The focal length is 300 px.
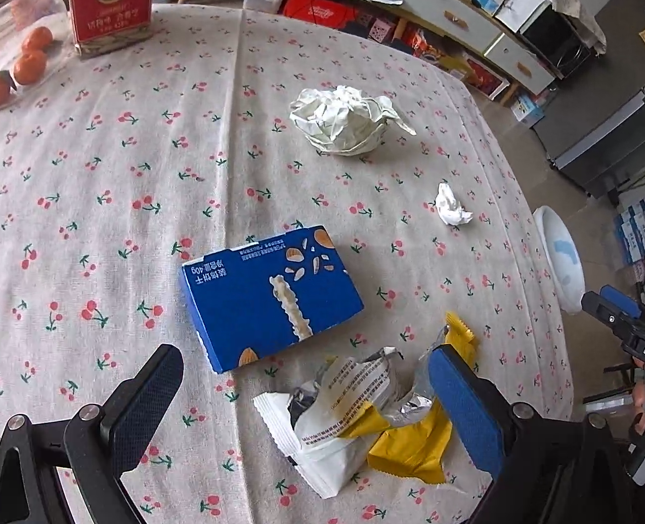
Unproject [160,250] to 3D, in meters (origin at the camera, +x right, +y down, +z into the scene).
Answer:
(-0.096, -0.007, 0.163)

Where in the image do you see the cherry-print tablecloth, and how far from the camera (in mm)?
[69, 224], 143 mm

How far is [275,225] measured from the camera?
0.655 ft

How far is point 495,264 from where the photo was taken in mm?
274

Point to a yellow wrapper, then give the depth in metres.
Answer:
[416,446], 0.156 metres

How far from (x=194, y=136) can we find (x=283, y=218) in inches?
3.66

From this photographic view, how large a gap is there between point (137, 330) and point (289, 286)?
0.295 feet

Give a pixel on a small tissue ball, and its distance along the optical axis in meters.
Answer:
[451, 207], 0.255 meters

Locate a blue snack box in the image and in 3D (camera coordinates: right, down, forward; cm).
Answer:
[270,297], at (-2.7, 1.8, 15.4)

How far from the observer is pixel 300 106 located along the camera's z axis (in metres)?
0.242

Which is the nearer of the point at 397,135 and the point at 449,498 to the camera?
the point at 449,498

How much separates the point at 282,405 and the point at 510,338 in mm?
232

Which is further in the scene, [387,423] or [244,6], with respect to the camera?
[244,6]

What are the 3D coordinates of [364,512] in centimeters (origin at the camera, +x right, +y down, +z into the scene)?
(3.0, 16.4, 14.8)

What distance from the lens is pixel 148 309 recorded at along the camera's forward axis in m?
0.148

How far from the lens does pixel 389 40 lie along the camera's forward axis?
3.376 feet

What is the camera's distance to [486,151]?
357 millimetres

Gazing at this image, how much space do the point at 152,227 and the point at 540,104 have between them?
196.2 cm

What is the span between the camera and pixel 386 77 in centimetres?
32.9

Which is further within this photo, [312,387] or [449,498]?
[449,498]

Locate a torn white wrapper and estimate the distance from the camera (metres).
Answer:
(342,427), 0.139 metres

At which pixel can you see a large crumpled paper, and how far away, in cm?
(346, 118), 19.9 cm

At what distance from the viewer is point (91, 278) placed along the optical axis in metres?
0.140
